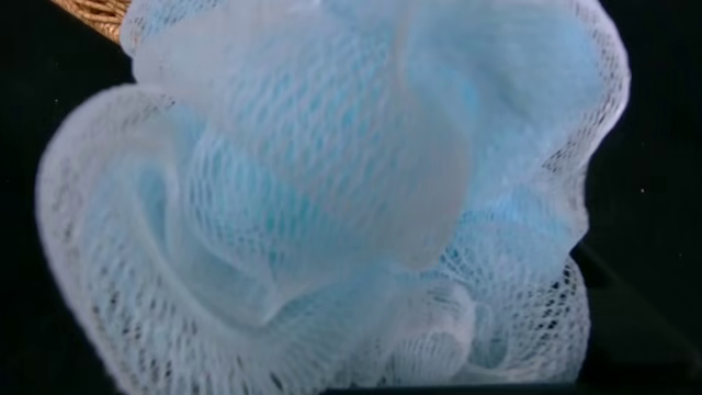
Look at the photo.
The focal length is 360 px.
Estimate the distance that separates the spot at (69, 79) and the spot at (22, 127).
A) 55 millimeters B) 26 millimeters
B
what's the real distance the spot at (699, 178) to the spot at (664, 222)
33 millimeters
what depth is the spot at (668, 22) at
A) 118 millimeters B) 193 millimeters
B
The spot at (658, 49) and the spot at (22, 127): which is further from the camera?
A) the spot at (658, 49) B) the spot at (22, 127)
A
